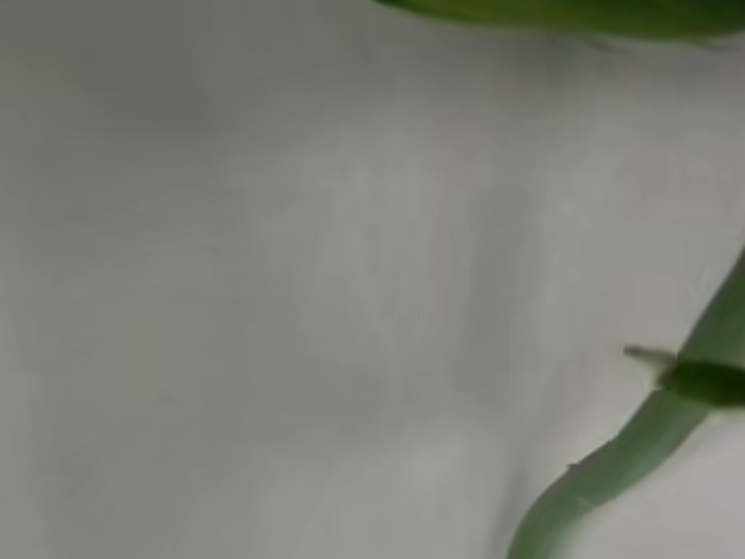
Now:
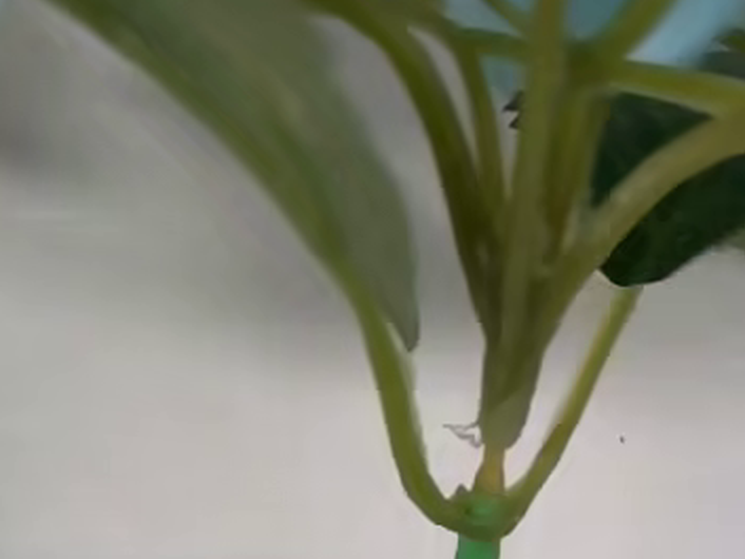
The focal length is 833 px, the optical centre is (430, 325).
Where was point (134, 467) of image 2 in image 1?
out of view
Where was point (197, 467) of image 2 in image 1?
out of view
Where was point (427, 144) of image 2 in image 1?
out of view
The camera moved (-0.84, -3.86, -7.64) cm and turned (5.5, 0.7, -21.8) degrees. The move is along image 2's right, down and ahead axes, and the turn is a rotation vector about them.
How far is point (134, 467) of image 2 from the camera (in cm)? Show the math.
Same point in image 1: out of view, so can't triangulate
Depth by eye ≈ 16.3 cm
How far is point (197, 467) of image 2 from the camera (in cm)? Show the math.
Same point in image 1: out of view, so can't triangulate
Depth by eye ≈ 16.0 cm
